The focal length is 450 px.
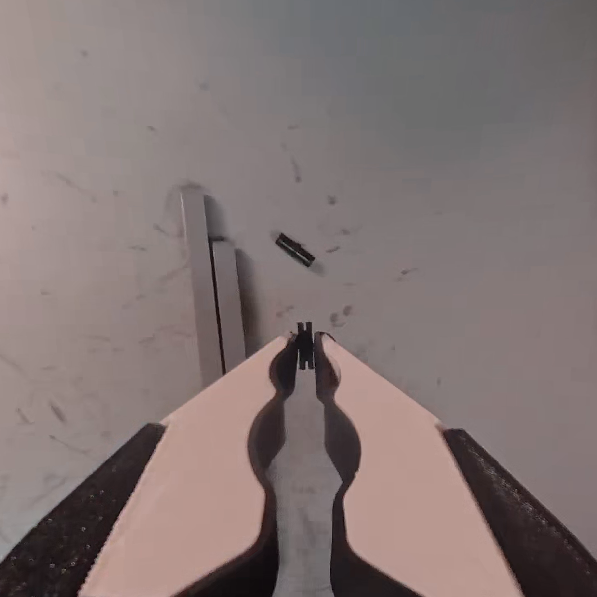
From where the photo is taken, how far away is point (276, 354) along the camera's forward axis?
0.12 meters

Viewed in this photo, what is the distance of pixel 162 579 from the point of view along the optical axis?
0.196 ft

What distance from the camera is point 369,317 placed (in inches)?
7.22

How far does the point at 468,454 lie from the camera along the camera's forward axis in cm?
8.4

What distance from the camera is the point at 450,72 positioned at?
0.21 metres

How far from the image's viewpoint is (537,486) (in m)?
0.18

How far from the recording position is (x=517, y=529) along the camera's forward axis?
0.220 feet
